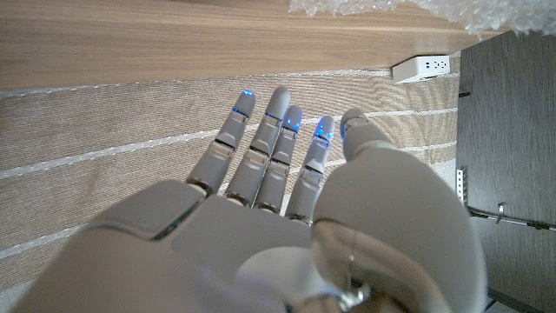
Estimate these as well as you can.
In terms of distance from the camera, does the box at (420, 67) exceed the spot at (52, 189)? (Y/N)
Y

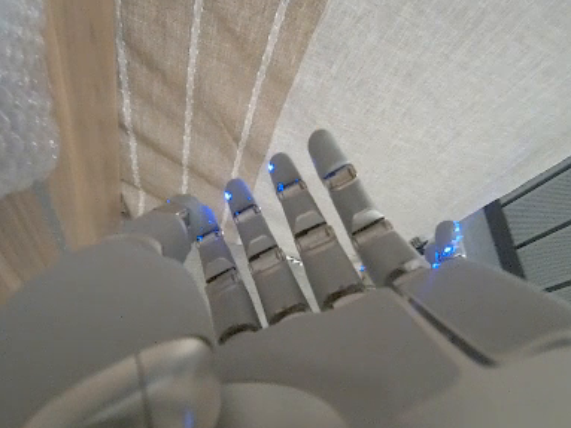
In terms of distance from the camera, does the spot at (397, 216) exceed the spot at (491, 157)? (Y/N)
Y

